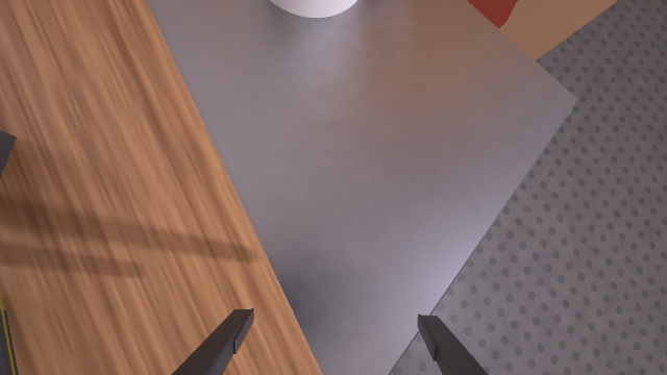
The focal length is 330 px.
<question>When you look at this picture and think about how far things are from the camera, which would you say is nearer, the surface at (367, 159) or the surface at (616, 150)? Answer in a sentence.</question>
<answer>The surface at (367, 159) is closer to the camera.</answer>
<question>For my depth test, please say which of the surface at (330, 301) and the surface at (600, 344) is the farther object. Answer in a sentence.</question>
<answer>The surface at (600, 344) is more distant.</answer>
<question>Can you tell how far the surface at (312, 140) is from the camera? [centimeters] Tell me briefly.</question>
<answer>18.3 cm from the camera.</answer>
